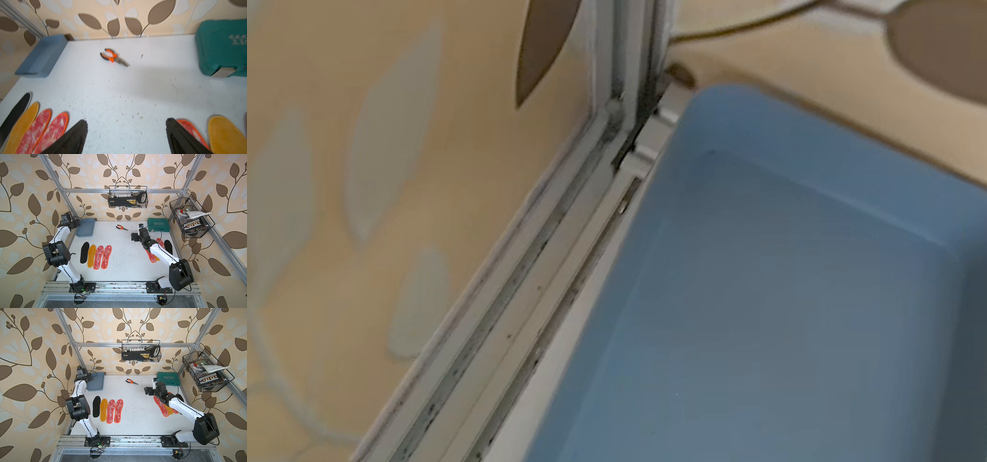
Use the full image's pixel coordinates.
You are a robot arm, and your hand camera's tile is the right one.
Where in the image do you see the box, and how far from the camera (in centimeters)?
(736, 412), 30.3 centimeters

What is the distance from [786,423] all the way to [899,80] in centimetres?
20.1

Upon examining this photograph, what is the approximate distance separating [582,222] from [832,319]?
0.151 m

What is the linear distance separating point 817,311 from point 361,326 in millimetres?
223

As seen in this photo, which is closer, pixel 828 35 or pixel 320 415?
pixel 320 415

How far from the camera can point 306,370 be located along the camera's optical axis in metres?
0.260

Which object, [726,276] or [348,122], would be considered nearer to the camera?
[348,122]

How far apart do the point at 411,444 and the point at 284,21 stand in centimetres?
21.2

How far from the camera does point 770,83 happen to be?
41.1 centimetres

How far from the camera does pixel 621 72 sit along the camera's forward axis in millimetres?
385

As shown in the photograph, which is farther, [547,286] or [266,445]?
[547,286]

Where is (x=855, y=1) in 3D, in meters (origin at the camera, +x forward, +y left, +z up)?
(0.340, -0.132, 0.116)

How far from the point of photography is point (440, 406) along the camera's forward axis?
0.337 meters

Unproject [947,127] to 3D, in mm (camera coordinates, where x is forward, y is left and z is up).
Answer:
(364, -201, 59)

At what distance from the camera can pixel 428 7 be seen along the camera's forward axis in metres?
0.239

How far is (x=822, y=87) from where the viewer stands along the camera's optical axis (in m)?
0.392

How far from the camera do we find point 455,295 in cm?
34.9

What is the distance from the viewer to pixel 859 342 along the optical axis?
32.2 cm
